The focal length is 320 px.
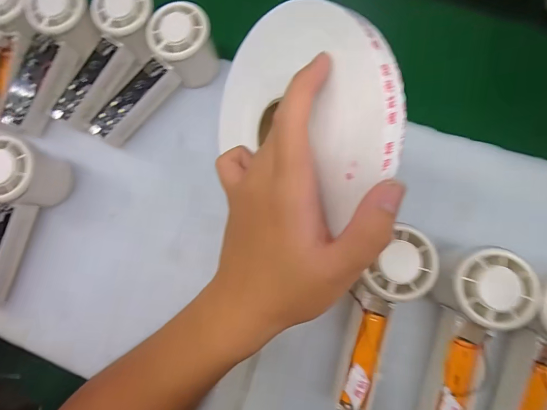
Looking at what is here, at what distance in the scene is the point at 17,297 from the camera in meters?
0.289

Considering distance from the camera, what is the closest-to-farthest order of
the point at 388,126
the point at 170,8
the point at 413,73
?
the point at 388,126
the point at 170,8
the point at 413,73

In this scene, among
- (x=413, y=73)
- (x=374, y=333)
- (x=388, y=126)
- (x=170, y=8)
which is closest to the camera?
(x=388, y=126)

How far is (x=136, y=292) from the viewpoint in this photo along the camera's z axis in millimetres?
295

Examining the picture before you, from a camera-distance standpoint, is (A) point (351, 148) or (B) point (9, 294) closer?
(A) point (351, 148)

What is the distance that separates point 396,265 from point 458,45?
47.7 centimetres

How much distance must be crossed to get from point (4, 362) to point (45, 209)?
99.4 cm

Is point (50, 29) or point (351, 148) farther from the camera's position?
point (50, 29)

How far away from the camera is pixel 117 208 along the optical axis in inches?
11.99

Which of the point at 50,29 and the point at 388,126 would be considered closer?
the point at 388,126

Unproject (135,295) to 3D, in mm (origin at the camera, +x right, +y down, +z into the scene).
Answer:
(-131, 86, 294)

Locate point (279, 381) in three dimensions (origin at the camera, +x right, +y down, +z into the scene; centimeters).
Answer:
(0.4, 15.8, 28.5)

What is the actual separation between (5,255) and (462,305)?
38.1cm

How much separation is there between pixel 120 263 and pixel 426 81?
1.931ft

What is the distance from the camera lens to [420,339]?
28.6 centimetres

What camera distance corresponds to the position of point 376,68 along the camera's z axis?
151 millimetres

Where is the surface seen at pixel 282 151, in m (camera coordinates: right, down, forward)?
(0.004, -0.028, 0.162)

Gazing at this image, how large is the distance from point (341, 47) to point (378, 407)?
286 millimetres

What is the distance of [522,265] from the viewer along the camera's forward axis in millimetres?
239

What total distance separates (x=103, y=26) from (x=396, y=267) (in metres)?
0.339

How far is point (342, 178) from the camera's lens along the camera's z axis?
17.2 cm

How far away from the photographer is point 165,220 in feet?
1.018

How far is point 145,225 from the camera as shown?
306 millimetres
